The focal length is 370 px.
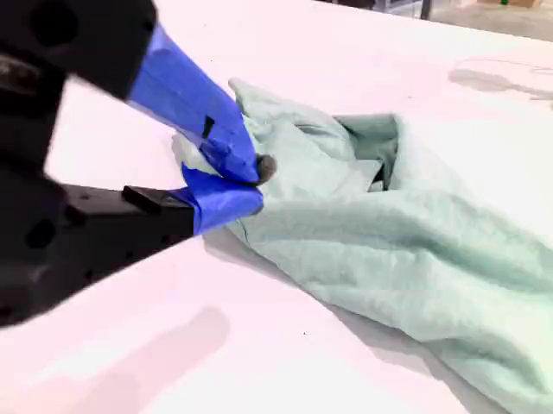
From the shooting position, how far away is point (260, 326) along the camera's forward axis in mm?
139

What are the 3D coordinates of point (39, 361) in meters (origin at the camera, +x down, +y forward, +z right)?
(0.060, 0.128, -0.086)

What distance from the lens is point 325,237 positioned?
0.149 meters

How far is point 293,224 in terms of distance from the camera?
0.494 feet

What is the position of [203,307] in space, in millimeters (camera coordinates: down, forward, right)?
(46, 145, -36)

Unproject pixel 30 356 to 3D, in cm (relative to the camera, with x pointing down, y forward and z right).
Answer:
(5.9, 13.0, -9.0)

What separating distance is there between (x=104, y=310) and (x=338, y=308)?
0.089 m

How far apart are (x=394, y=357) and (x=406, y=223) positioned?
0.051 m

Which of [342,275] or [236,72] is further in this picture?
[236,72]

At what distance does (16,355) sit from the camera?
0.130 m

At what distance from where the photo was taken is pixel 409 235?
0.139m

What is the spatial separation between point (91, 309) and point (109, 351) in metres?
0.023

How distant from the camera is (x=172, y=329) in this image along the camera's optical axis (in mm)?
138

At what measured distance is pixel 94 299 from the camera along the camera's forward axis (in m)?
0.149

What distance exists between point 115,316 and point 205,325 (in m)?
0.035

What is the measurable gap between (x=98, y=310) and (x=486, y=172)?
21.2 cm

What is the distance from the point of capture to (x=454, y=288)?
0.128 m

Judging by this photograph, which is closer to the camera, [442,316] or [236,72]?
[442,316]

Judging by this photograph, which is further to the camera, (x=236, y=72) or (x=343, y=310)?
(x=236, y=72)

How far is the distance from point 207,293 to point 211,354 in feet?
0.091

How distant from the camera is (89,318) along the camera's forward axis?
5.58 inches
